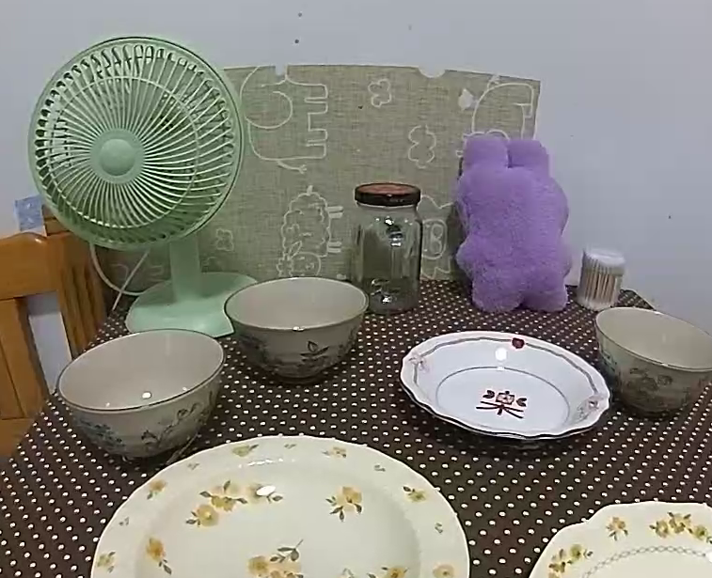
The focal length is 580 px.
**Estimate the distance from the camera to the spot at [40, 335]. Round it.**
~75 centimetres.

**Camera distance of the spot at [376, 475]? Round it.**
~34 centimetres.

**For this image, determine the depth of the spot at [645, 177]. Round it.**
~74 centimetres.

